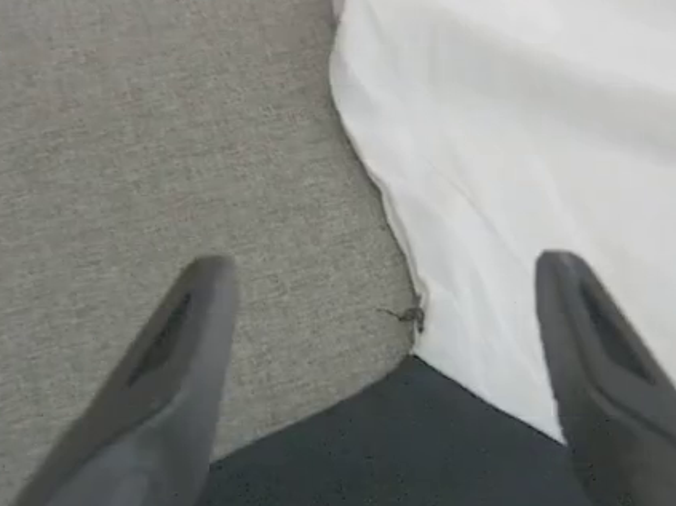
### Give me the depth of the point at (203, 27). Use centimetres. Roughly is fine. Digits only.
24

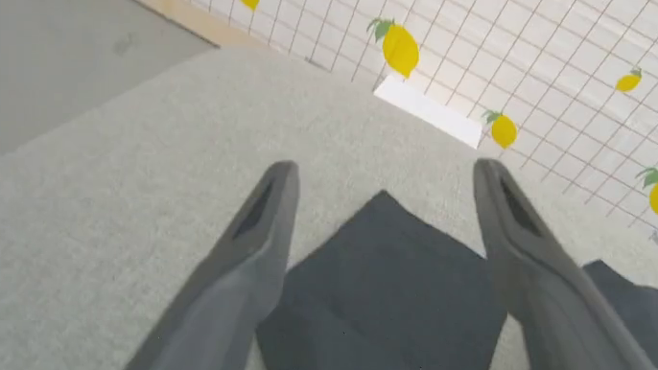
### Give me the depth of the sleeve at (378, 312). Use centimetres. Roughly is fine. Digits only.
26

